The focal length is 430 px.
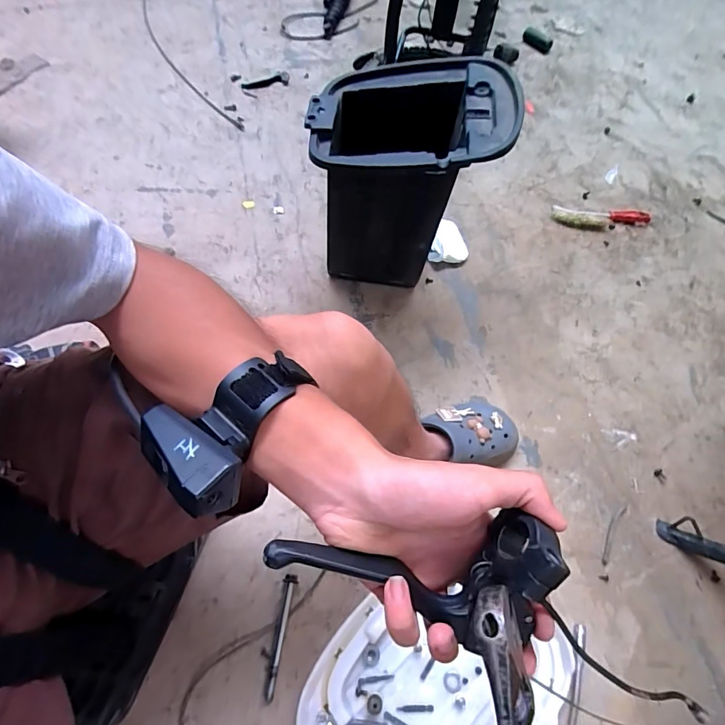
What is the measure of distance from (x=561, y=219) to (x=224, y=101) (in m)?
0.888

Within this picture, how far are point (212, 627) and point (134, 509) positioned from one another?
1.149ft

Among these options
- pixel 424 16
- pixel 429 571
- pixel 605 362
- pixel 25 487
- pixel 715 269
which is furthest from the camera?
pixel 424 16

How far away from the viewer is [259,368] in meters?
0.263

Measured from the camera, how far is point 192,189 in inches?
37.87

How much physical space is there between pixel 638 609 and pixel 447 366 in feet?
1.567

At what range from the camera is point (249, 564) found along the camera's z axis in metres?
0.643

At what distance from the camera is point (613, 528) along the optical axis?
0.697 m

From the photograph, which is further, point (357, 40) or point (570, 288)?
point (357, 40)

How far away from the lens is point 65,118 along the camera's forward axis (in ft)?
3.309

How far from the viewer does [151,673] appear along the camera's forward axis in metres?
0.578

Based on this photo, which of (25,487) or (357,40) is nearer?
(25,487)

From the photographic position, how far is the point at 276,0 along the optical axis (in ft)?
4.041

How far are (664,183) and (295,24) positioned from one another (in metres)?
1.093

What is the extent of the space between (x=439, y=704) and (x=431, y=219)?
27.46 inches

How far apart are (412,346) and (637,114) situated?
3.363 ft

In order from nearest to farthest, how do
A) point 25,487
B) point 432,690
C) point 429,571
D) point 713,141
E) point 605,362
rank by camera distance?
point 429,571 → point 25,487 → point 432,690 → point 605,362 → point 713,141

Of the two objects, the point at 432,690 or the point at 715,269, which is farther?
the point at 715,269

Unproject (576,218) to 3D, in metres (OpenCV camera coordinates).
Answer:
(0.506, -0.341, 1.010)

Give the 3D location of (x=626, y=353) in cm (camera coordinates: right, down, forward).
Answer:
(52.7, -1.8, 85.3)

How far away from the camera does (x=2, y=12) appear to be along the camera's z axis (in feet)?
3.849

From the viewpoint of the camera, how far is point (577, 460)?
74.5 cm

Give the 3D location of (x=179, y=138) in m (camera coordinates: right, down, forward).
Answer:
(-0.435, -0.532, 1.016)
